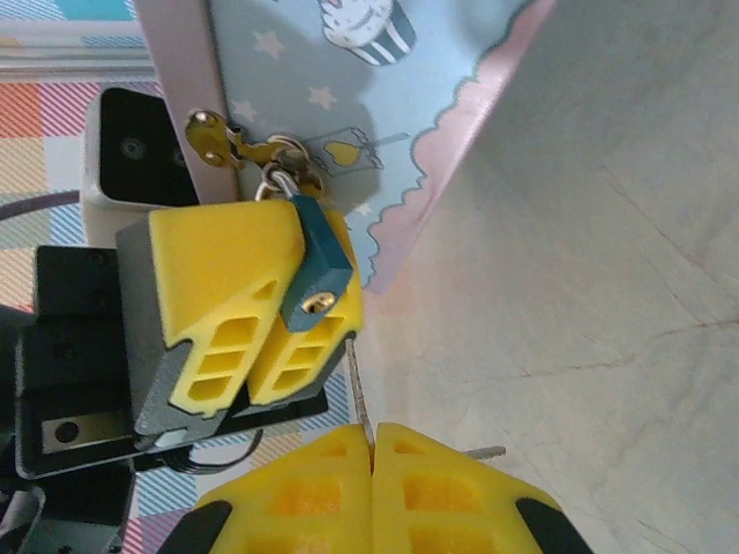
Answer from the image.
[INFO] farther from lens, point column 565, row 54 or point column 232, row 118: point column 565, row 54
[INFO] point column 19, row 311 depth: 20 centimetres
[INFO] point column 504, row 433 vs point column 192, row 121 nearer: point column 192, row 121
[INFO] front-most of point column 531, row 212, point column 238, row 107: point column 238, row 107
[INFO] point column 19, row 311 to point column 565, row 54 straight line: 24 centimetres
[INFO] straight-line distance point column 504, row 433 to point column 192, row 121: 19 centimetres
